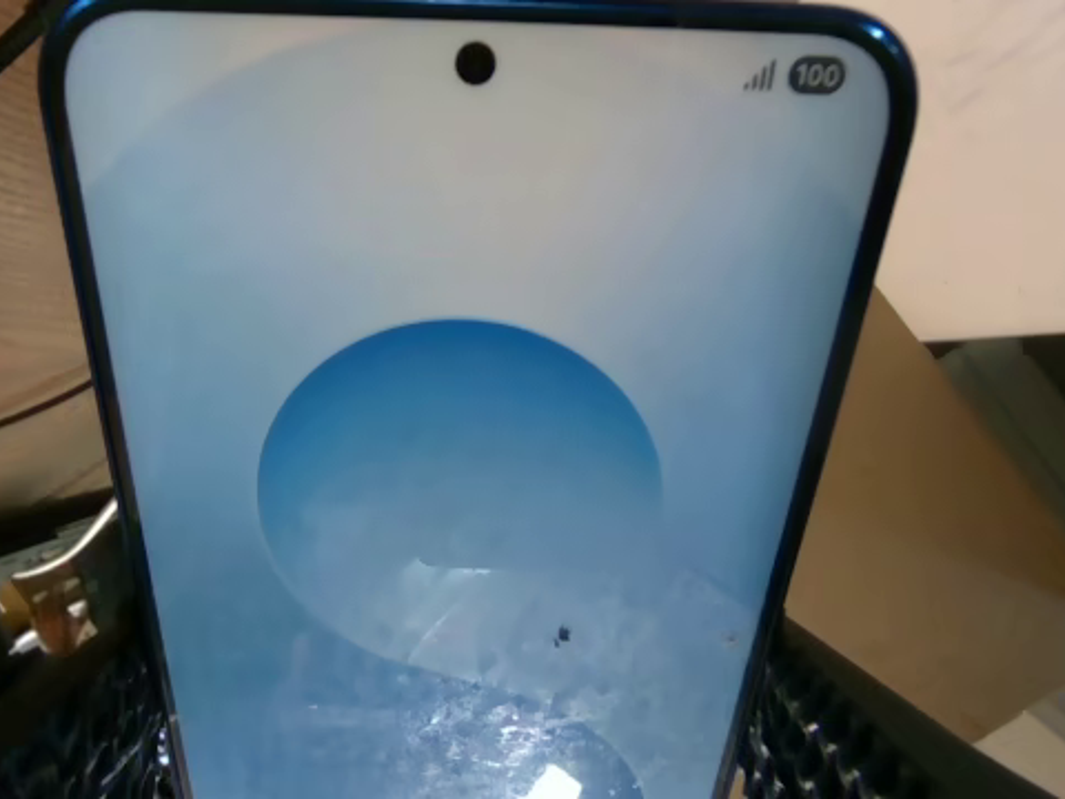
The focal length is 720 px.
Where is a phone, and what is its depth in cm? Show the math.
Position in the image: (478, 231)
Edge pixels: (100, 399), (837, 399)
Size in the image = 837 − 100 = 737 px
Real size ≈ 7.7 cm
Distance from the camera = focal length × real size / size in the image = 720 × 7.7 / 737 = 7.5 cm
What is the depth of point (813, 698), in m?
0.076
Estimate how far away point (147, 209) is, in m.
0.068
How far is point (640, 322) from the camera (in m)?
0.072
